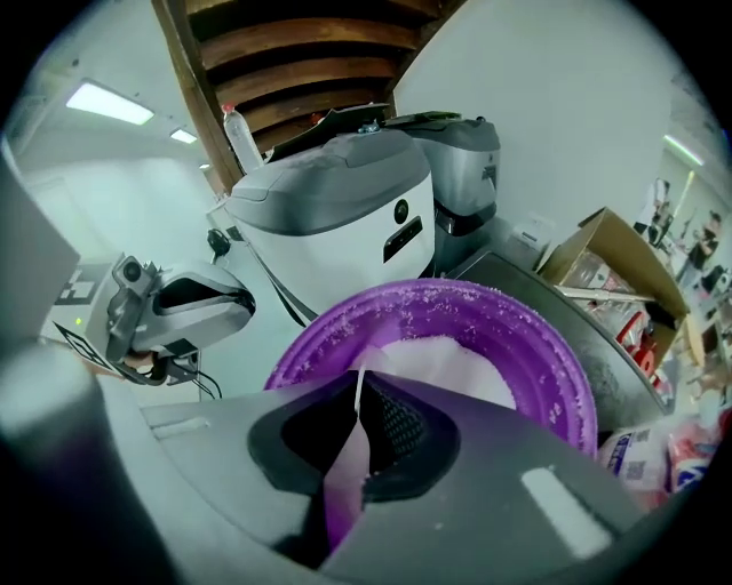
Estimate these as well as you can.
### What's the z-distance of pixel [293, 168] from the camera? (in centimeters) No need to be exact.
That's 24 centimeters.

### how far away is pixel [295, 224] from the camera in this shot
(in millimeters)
Its depth is about 258 millimeters.

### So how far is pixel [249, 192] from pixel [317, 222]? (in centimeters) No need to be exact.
Around 18 centimeters, point to point.

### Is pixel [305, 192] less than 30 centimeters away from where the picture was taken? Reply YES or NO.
YES

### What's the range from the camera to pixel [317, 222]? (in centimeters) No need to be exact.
I'd estimate 26 centimeters.

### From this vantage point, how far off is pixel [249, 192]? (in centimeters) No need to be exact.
I'd say 29 centimeters.

